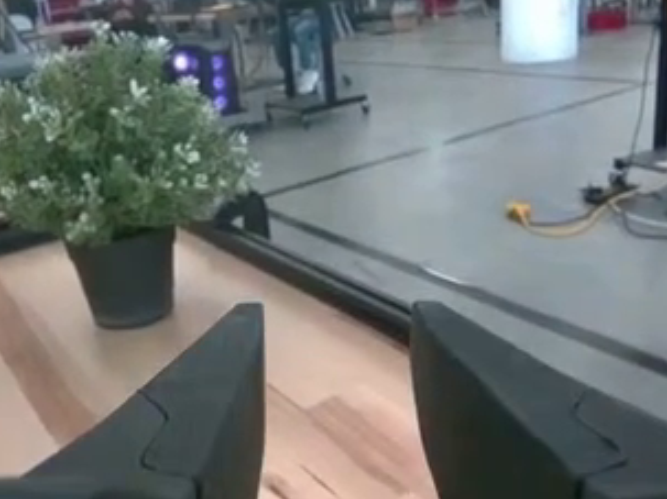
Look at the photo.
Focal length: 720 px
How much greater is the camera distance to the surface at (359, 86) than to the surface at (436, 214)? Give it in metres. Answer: 2.46 m
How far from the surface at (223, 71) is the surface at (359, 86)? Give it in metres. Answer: 1.21 m
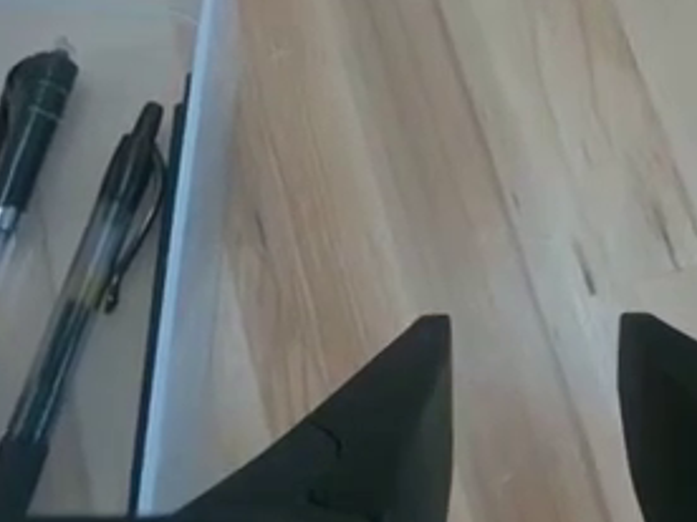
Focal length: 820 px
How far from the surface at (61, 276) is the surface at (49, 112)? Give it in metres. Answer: 0.04 m
